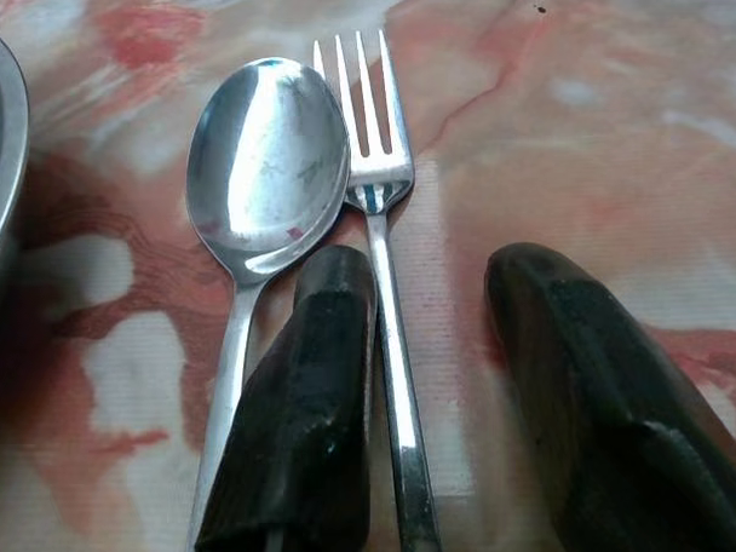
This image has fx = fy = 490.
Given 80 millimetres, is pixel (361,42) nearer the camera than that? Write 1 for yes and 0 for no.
0
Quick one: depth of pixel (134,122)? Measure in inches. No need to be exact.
It's 6 inches away.
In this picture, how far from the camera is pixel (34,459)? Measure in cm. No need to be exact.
Its depth is about 9 centimetres.
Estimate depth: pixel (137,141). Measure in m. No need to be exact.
The depth is 0.14 metres.
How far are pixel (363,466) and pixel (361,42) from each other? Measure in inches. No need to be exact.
It's about 5 inches.
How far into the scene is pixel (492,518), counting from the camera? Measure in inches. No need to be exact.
It's 3 inches away.
